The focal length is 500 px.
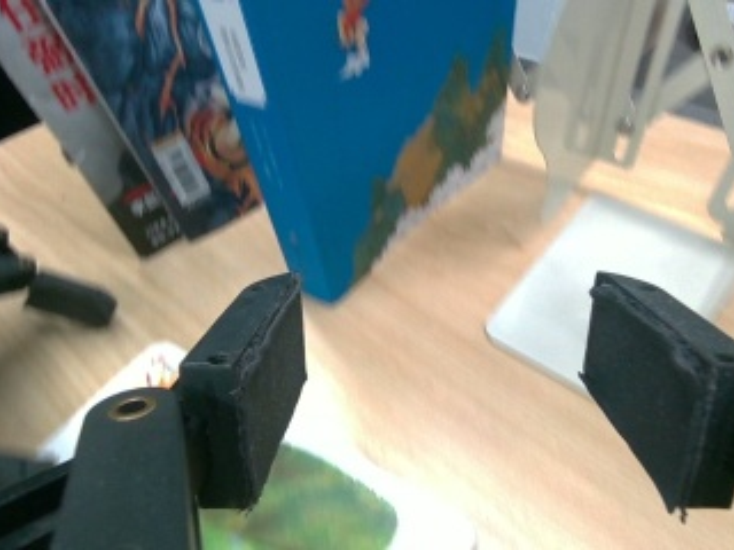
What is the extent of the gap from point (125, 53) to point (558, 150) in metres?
0.228

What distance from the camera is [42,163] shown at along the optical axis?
16.46 inches

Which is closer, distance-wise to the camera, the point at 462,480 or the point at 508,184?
the point at 462,480

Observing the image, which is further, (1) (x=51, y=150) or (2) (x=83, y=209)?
(1) (x=51, y=150)

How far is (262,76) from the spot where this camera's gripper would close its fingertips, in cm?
11.8

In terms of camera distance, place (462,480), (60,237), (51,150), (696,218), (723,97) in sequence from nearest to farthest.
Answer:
(462,480) < (723,97) < (696,218) < (60,237) < (51,150)

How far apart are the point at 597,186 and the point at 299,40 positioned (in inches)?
8.75

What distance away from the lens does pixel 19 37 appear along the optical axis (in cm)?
24.8

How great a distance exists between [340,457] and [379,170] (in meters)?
0.139

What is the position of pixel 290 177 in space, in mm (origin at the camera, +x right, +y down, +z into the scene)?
(-32, -42, 216)

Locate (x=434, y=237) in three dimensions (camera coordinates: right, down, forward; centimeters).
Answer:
(4.2, -2.3, 30.3)

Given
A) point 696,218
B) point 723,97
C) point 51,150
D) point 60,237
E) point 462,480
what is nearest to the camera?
point 462,480

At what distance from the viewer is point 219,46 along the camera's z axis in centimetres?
18.3

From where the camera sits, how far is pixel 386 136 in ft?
0.816

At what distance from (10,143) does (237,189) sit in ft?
0.842

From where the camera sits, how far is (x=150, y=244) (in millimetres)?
320

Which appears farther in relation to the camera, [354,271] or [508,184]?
[508,184]

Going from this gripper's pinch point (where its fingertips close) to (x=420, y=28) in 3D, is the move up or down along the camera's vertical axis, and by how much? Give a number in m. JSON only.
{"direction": "up", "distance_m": 0.123}

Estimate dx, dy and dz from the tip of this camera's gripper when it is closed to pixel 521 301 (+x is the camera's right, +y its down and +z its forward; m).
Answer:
(0.065, 0.008, 0.148)

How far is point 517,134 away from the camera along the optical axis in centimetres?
36.6

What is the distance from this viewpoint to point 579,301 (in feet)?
0.835

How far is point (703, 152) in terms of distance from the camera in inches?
12.89

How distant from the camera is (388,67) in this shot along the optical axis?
0.747ft

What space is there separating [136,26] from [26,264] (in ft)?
0.437

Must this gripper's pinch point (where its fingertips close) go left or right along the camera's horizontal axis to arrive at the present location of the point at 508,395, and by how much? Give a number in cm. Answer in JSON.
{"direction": "right", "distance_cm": 4.8}

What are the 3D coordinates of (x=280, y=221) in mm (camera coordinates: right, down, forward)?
(-41, -26, 244)

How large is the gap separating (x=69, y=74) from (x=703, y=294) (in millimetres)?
346
